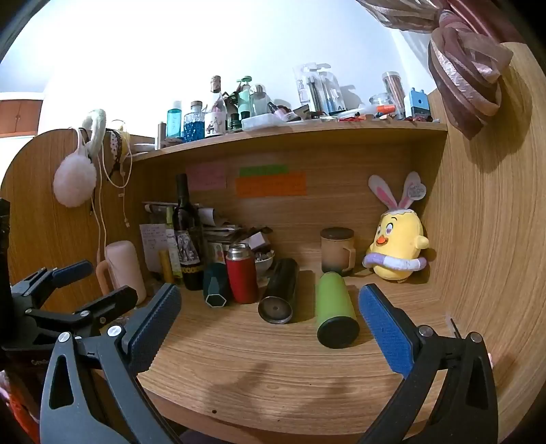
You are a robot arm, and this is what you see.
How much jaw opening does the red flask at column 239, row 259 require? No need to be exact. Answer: 0.06 m.
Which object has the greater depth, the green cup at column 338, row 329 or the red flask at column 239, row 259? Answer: The red flask.
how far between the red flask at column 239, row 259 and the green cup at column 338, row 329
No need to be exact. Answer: 0.23 m.
